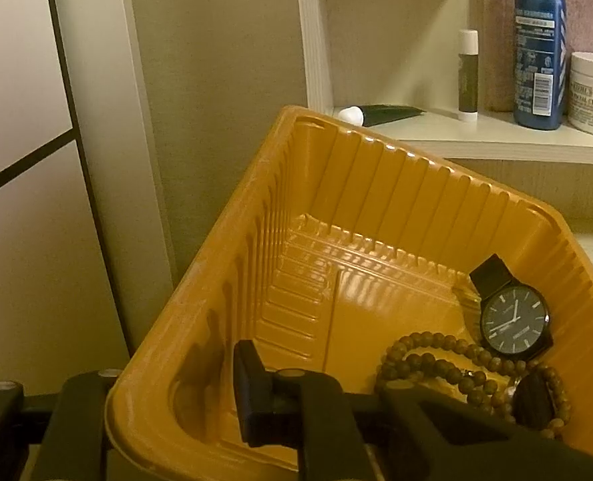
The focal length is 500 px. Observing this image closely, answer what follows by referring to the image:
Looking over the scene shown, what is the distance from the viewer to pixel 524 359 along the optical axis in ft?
0.850

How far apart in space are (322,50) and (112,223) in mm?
261

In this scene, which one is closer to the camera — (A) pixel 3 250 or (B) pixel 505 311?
(B) pixel 505 311

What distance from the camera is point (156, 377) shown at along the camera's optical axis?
0.346 feet

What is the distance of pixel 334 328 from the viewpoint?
9.86 inches

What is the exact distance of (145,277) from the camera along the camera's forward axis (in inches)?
18.96

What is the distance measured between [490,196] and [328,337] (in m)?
0.161

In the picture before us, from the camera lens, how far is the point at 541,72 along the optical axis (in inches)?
12.84

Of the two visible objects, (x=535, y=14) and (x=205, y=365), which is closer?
(x=205, y=365)

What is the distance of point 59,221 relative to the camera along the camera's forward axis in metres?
0.381

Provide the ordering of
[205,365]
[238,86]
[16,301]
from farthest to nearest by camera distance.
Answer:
[238,86], [16,301], [205,365]

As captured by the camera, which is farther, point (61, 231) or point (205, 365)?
point (61, 231)

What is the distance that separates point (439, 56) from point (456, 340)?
24.3cm

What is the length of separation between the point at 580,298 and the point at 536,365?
0.045 metres

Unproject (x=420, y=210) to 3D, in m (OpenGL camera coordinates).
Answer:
(0.084, 0.020, -0.330)

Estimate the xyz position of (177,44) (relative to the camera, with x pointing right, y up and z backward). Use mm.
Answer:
(-103, 178, -417)

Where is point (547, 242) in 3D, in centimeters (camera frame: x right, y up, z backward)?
(17.4, -0.2, -31.2)

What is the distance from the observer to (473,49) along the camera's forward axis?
1.120ft

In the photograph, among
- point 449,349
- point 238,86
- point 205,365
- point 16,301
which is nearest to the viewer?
point 205,365

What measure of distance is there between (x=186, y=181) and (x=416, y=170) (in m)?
0.248

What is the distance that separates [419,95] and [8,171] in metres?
0.335

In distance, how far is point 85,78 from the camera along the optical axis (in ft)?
1.259

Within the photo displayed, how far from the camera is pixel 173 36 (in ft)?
1.355
